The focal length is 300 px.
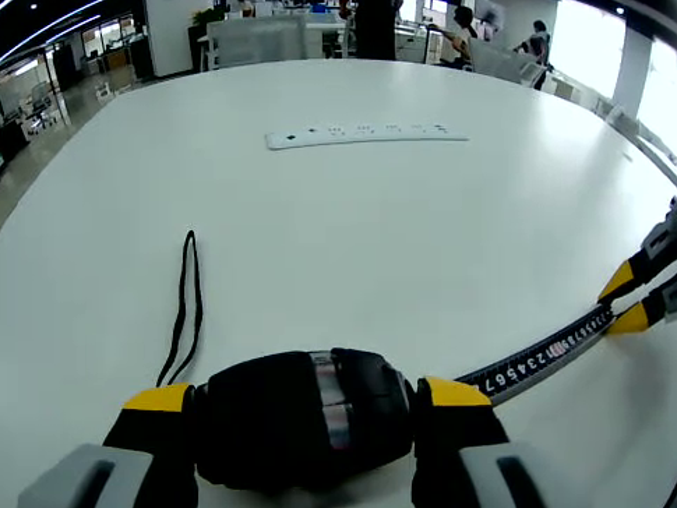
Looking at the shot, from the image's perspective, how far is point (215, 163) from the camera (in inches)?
12.00

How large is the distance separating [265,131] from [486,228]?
29.7 cm

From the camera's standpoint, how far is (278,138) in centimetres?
34.8

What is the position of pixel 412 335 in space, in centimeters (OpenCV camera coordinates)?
(4.7, 5.2, 17.8)

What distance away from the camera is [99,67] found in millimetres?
3244

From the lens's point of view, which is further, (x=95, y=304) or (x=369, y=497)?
(x=95, y=304)

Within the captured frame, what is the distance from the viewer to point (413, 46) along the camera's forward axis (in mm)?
2586

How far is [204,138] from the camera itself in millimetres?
353

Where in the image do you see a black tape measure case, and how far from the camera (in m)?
(303, 417), 0.069 m

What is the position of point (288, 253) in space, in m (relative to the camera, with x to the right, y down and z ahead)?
(-0.038, -0.001, 0.219)

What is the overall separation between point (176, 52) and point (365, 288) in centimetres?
546.1

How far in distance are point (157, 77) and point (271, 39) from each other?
4.372 meters

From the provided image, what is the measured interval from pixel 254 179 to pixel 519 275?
26.6 centimetres

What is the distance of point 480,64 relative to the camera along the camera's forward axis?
1.047m

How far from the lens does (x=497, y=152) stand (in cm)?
37.7

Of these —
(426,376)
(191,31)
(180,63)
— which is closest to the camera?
(426,376)

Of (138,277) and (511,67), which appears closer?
(138,277)

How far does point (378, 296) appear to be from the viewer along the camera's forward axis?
19.8 centimetres
